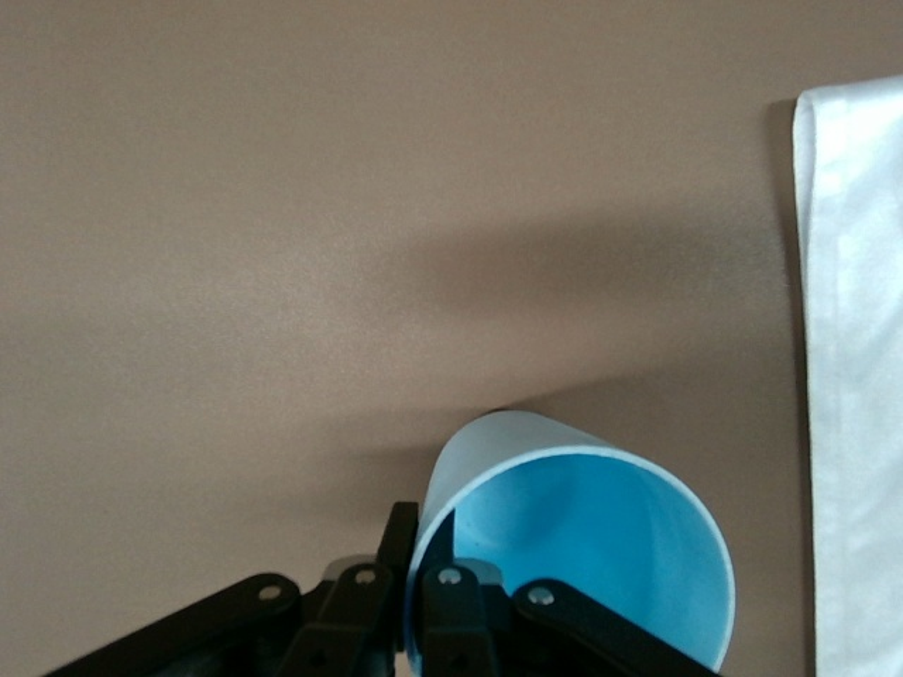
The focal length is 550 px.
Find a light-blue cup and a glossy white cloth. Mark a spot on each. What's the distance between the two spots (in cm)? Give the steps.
Light-blue cup: at (550, 501), depth ≈ 20.4 cm
Glossy white cloth: at (848, 127), depth ≈ 18.3 cm
Difference in the image plane ≈ 16.4 cm
Depth difference = 20.4 - 18.3 = 2.1 cm
Distance = sqrt(difference in the image plane^2 + depth difference^2) = sqrt(16.4^2 + 2.1^2) = 16.5 cm
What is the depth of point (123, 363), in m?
0.206
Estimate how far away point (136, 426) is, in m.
0.208
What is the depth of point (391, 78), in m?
0.192
